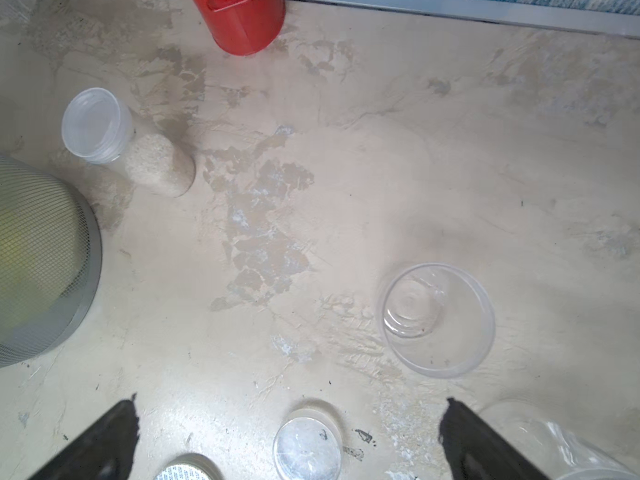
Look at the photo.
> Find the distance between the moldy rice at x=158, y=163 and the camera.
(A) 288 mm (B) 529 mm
A
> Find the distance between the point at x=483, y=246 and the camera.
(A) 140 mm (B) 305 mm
B
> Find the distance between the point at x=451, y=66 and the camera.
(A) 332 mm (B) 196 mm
A
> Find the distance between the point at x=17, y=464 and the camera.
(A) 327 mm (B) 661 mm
A
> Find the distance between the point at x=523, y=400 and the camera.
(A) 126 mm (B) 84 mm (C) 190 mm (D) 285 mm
D
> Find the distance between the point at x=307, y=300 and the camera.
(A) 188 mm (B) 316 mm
B
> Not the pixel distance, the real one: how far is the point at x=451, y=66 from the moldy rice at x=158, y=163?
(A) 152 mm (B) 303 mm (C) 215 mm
B
